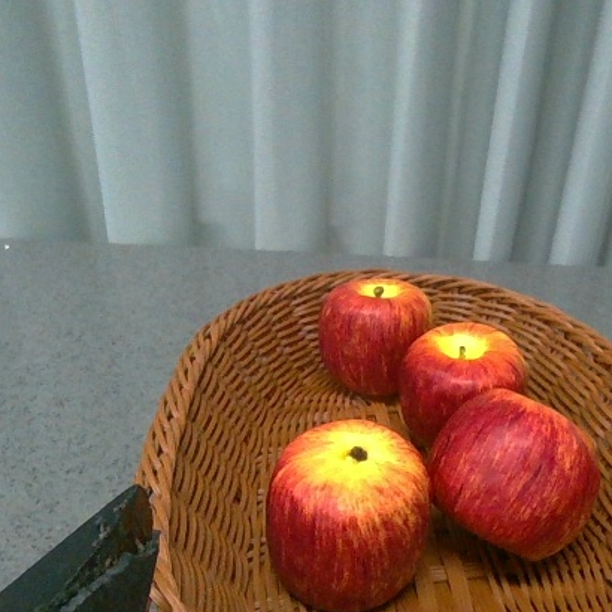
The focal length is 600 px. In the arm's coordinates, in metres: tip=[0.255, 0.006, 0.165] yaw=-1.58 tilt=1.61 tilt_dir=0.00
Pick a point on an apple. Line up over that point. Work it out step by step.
Apple: at (348, 491)
Going straight down, the gripper lands: below the picture
Offset right in the picture ≈ -0.003 m
Offset up in the picture ≈ 0.092 m
Picture right, in the arm's axes = (cos(yaw), sin(yaw)) = (cos(-1.58), sin(-1.58)) = (-0.009, -1.000)
Picture up, in the arm's axes = (-sin(yaw), cos(yaw)) = (1.000, -0.009)
Move = offset right × picture right + offset up × picture up = -0.003 × (-0.009, -1.000) + 0.092 × (1.000, -0.009) = (0.092, 0.002) m
New position = tip + move = (0.255, 0.006) + (0.092, 0.002) = (0.347, 0.008) m
Length of the move = √(0.092² + 0.002²) = 0.092 m
Lined up to begin with (within 0.02 m)? 0.092 ≥ 0.02, so no
